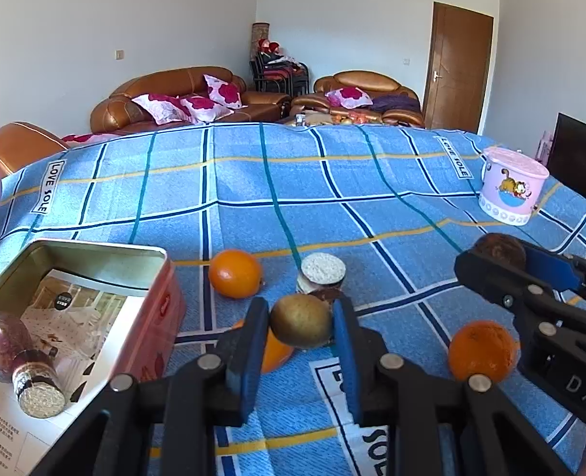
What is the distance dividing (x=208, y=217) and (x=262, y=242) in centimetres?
6.6

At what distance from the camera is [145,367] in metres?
0.131

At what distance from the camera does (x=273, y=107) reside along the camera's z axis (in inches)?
117.66

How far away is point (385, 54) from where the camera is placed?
3.320m

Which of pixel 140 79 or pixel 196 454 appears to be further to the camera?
pixel 140 79

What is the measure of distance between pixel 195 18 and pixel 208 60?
585mm

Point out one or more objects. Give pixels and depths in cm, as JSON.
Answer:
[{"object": "tin", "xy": [126, 250], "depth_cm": 18.1}, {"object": "worktop", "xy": [319, 187], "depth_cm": 35.3}, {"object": "kiwi", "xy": [300, 319], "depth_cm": 11.5}]

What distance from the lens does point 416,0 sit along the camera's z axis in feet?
9.038

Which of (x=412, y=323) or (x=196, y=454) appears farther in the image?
(x=412, y=323)

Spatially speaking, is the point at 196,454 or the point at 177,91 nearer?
the point at 196,454

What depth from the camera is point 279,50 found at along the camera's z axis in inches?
140.25

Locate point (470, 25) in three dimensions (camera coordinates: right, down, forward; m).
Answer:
(2.425, -2.916, 2.680)

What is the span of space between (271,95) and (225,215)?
3.382m

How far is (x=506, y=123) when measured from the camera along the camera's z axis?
2778mm

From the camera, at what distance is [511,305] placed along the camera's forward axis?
9.4cm

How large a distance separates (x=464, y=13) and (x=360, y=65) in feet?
5.916

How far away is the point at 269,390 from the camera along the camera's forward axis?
0.496ft

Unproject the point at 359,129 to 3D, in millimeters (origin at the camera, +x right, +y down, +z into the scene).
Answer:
(103, -168, 426)
